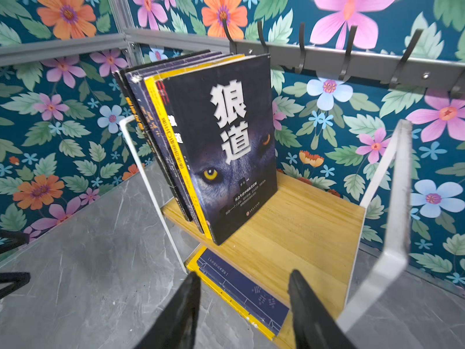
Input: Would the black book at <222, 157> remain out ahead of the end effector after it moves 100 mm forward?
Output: Yes.
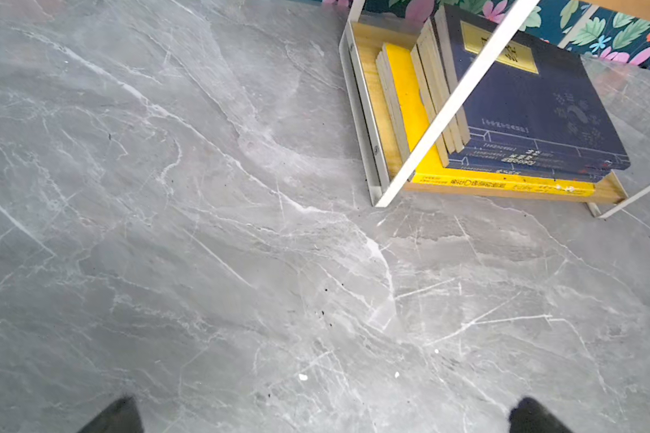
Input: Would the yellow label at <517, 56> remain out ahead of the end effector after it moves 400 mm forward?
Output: No.
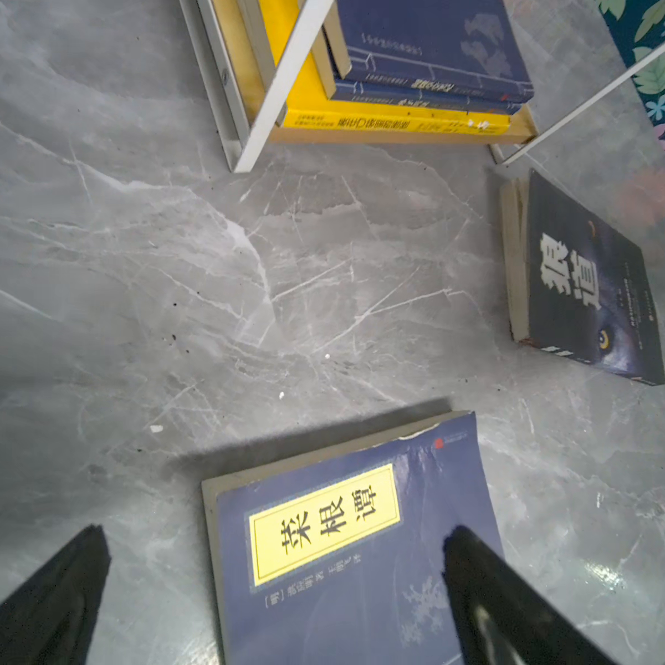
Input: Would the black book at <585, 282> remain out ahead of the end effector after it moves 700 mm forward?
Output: No.
